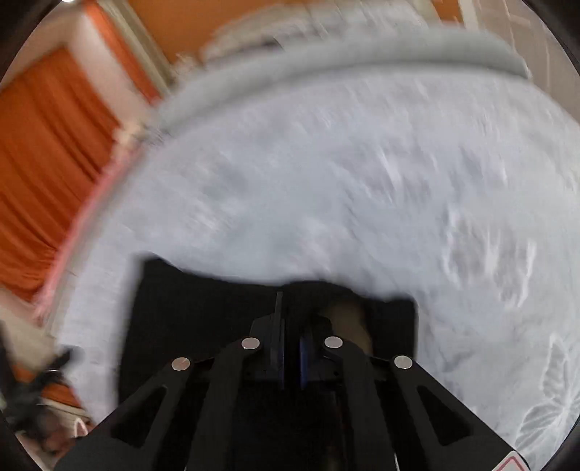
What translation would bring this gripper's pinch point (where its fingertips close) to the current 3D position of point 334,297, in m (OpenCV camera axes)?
(0.033, 0.007, 0.046)

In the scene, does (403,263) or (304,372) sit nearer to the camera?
(304,372)

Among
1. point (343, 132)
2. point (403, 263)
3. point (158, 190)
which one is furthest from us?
point (158, 190)

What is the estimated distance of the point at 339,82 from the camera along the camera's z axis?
0.501m

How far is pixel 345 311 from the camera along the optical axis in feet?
0.530

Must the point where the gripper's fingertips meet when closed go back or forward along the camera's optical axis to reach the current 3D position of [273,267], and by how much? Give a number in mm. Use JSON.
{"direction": "forward", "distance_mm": 102}

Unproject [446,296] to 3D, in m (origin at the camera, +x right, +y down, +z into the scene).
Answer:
(0.127, 0.044, 0.150)

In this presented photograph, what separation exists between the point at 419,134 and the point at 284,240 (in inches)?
9.96

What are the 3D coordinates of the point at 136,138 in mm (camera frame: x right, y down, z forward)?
(-1509, -1024, 1621)

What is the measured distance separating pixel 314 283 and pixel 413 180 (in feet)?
0.541

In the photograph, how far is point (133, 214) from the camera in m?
0.497

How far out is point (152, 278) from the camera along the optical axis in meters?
0.254

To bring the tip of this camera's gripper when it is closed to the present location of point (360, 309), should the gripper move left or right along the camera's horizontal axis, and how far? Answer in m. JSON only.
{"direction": "right", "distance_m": 0.052}

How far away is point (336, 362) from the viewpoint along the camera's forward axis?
0.234ft

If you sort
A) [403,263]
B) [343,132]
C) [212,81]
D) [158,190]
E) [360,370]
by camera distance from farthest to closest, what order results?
[212,81] → [158,190] → [343,132] → [403,263] → [360,370]

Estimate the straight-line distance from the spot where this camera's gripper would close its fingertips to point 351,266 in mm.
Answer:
89

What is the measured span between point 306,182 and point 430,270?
18.9 cm

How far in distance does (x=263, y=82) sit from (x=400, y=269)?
85.2 centimetres

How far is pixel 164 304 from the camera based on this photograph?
0.229 m

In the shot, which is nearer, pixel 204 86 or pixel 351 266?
pixel 351 266

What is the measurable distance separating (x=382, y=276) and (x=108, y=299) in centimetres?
48.6

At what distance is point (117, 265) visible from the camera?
386 mm

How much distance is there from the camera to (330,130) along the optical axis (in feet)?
1.142

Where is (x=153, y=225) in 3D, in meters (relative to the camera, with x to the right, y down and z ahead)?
(-0.287, -0.039, 0.404)

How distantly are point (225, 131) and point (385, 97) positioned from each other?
416 millimetres

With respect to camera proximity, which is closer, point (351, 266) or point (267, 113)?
point (351, 266)

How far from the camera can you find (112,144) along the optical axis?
1680mm
